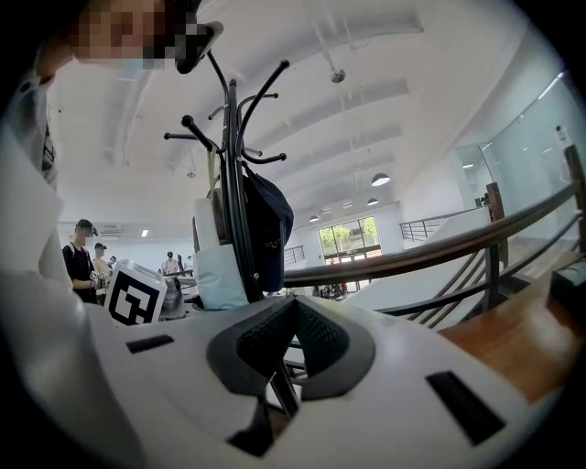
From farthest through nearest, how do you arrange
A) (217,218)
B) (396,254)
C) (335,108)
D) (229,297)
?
1. (335,108)
2. (396,254)
3. (217,218)
4. (229,297)

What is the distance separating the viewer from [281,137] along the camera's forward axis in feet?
9.15

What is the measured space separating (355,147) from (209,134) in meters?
3.54

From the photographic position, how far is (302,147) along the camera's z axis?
314.2 cm

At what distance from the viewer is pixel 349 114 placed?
7.531 ft

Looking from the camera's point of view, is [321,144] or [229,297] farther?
[321,144]

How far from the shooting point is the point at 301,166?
12.307ft

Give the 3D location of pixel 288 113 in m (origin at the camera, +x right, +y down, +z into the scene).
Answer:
(-0.109, -2.333, 2.208)

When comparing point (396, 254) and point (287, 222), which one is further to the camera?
point (396, 254)

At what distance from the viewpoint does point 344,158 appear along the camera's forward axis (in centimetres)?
358.3

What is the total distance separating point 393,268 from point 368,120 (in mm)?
3549

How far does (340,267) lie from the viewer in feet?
1.83

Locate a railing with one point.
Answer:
(439, 256)

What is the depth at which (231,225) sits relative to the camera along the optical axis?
27.2 cm

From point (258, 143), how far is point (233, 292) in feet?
11.38

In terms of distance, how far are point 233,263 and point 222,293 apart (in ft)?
0.17

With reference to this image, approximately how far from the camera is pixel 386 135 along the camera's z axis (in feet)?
9.08

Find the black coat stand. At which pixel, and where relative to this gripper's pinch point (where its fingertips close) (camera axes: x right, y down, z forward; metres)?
(233, 182), offset (-0.124, -0.161, 0.169)

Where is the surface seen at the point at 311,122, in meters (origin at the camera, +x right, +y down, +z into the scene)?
(0.366, -2.345, 2.475)
